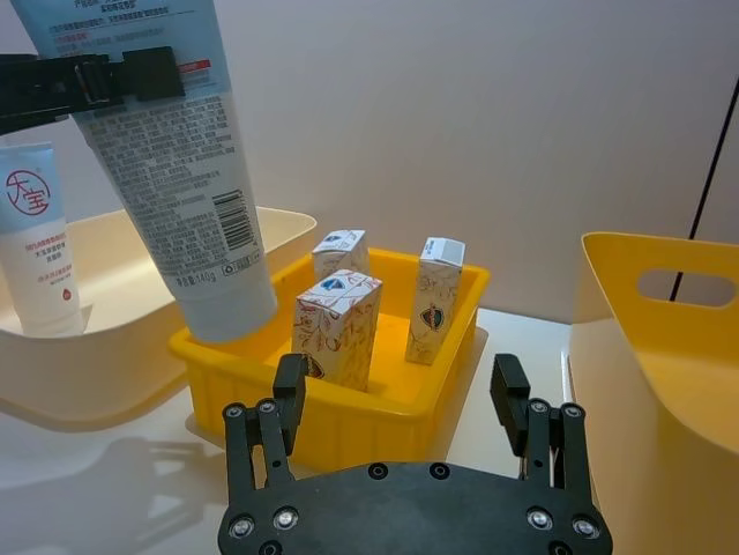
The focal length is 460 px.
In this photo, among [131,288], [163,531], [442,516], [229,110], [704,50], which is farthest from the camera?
[131,288]

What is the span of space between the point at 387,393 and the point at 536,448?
0.784ft

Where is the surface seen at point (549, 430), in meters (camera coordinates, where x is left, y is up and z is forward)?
(-0.056, -0.048, 0.141)

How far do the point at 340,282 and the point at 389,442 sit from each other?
11.1cm

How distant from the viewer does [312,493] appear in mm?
115

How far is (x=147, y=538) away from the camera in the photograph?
9.70 inches

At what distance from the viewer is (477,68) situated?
0.444 meters

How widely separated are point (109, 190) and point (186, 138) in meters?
0.610

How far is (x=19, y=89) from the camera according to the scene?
15.0 centimetres

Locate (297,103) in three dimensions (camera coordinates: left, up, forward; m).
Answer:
(0.086, 0.203, 0.529)

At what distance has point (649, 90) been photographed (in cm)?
39.8

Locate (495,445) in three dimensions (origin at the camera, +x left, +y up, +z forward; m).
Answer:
(-0.088, -0.119, 0.321)

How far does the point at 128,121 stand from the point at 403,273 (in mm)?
321

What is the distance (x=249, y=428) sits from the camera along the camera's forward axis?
0.476 feet

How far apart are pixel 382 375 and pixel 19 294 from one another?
1.058ft

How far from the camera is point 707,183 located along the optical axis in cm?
40.6

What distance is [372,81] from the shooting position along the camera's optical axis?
19.17 inches

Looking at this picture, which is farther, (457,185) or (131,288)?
(131,288)

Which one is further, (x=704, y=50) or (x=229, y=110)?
(x=704, y=50)

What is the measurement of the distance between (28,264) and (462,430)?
1.253 feet

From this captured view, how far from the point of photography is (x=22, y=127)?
0.156m

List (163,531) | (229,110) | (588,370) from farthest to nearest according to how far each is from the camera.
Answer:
(588,370)
(163,531)
(229,110)

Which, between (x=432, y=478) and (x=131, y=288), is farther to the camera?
(x=131, y=288)
